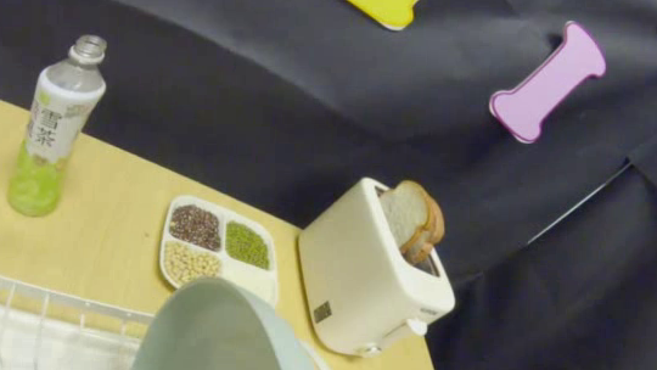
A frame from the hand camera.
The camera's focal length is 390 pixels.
**Question:** Would you say the light wooden table @ (107, 226) or the black cloth wall @ (290, 93) is farther from the camera?
**Answer:** The black cloth wall.

**Question:** How far into the scene is point (453, 27), counting from the camera? Spell it out.
**Answer:** Fifty-nine centimetres.

**Question:** How much is the distance from the light wooden table @ (107, 226) to the black cloth wall @ (290, 93)? Spell it out.
**Answer:** Thirty-six centimetres.

